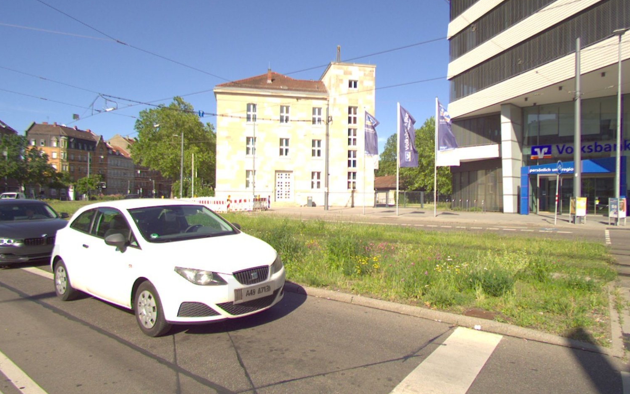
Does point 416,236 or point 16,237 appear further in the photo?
point 416,236

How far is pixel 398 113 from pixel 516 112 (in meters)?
11.9

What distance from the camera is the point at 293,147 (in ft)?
152

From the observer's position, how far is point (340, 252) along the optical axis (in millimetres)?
7476

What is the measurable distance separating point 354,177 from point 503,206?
58.0 ft

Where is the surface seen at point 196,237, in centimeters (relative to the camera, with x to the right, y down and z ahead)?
(-138, 46, 492)

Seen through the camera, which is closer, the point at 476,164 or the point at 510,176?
the point at 510,176

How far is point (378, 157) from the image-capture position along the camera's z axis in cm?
2789

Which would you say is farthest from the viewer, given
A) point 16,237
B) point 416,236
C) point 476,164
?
point 476,164

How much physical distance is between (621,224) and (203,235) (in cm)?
2056

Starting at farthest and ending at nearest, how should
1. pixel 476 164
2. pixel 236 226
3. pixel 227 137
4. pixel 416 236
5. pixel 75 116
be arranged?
1. pixel 227 137
2. pixel 476 164
3. pixel 75 116
4. pixel 416 236
5. pixel 236 226

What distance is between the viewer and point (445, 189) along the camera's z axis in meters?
68.1

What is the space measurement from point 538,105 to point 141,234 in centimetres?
3388

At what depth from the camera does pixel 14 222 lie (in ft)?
30.4

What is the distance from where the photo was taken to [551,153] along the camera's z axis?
31.1m

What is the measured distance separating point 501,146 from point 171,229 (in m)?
33.3

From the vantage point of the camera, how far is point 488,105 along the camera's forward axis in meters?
32.4

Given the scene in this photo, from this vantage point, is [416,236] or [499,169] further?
[499,169]

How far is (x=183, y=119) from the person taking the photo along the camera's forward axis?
221ft

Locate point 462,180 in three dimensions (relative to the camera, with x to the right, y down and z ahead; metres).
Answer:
(14.59, -1.60, 40.91)

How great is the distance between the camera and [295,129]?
46.3 m

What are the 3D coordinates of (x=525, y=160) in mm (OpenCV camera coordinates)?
(16596, -2823, 32495)

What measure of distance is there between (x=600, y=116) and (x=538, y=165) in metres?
5.16
